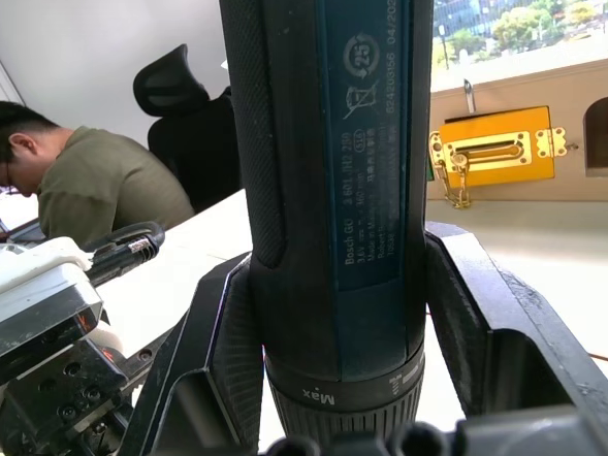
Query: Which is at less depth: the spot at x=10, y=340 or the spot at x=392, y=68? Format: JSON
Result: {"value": "spot at x=392, y=68"}
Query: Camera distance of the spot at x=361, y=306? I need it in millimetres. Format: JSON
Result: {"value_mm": 74}
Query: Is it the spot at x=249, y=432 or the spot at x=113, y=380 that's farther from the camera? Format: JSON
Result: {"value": "spot at x=113, y=380"}
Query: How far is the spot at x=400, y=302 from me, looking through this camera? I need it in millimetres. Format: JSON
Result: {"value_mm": 76}
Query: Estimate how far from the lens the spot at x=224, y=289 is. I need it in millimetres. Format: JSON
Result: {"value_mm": 75}
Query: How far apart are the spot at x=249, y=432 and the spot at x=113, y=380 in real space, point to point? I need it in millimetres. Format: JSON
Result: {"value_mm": 112}
